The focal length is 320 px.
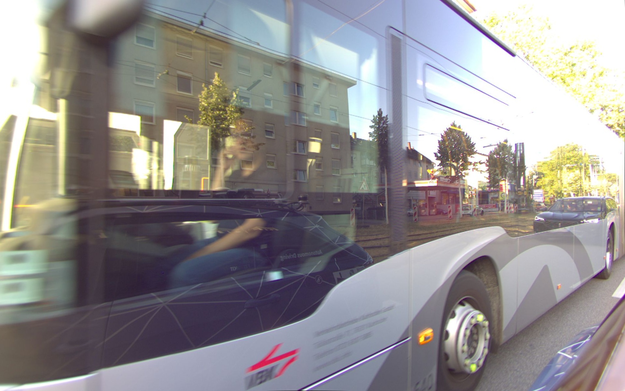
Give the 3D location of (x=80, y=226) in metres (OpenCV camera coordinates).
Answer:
(-2.02, 0.30, 2.86)

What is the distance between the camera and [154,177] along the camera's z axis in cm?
103

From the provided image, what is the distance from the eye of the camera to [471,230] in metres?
4.29

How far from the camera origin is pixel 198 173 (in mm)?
1121

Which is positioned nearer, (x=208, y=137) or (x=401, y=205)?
(x=208, y=137)

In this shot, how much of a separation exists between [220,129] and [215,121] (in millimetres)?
55

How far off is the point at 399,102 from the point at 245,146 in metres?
0.98

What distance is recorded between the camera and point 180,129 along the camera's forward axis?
3.57ft

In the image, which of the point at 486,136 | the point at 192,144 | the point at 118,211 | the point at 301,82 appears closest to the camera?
the point at 192,144

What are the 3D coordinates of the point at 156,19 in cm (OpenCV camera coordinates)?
(-48, -52, 102)

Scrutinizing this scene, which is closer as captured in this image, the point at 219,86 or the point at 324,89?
the point at 219,86

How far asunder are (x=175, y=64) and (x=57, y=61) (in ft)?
4.42

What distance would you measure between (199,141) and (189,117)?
3.5 inches

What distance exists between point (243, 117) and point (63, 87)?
1.53 metres

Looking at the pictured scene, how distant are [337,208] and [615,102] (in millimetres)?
46039

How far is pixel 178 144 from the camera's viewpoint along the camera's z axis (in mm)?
1107

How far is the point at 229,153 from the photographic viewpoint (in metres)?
1.17

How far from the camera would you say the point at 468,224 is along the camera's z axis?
438 centimetres

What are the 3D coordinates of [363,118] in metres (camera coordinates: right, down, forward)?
(0.30, -0.39, 1.78)

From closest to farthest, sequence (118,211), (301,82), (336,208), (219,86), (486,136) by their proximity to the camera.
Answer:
(219,86)
(301,82)
(118,211)
(336,208)
(486,136)

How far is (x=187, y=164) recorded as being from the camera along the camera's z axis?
45.1 inches

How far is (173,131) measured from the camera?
103cm

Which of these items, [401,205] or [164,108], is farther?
[401,205]
